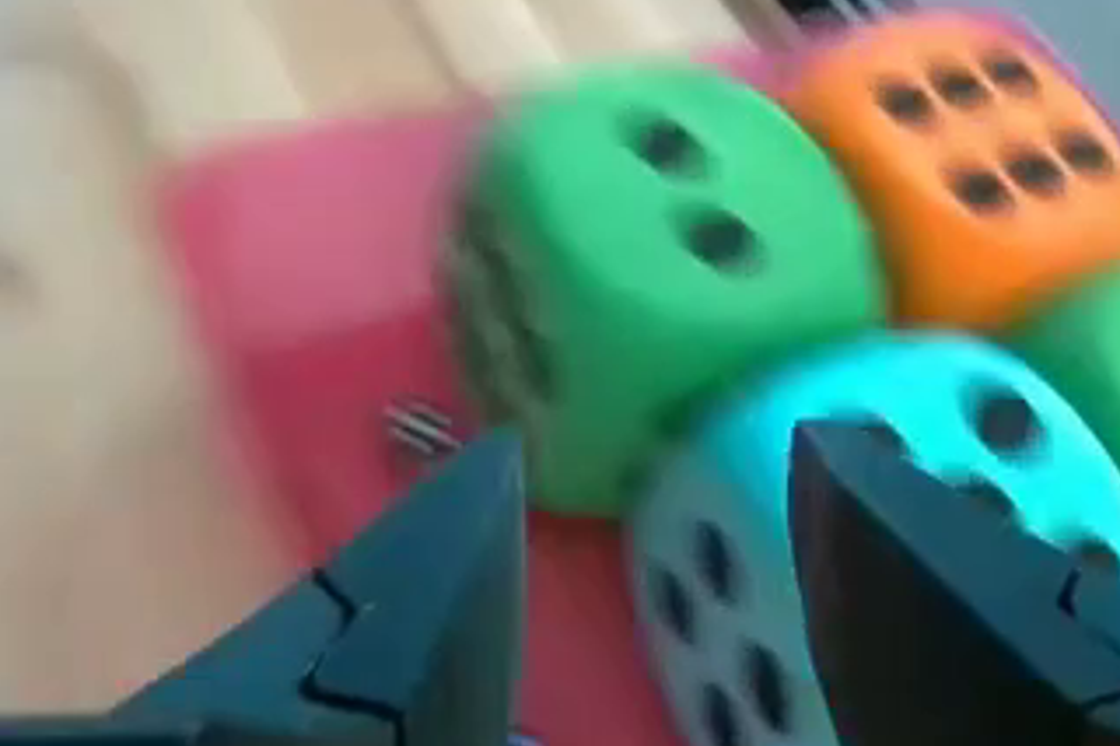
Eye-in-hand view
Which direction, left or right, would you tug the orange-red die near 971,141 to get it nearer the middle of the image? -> left
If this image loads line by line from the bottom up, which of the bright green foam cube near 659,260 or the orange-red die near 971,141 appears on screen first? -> the bright green foam cube
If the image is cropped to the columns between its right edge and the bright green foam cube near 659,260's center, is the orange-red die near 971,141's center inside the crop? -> yes
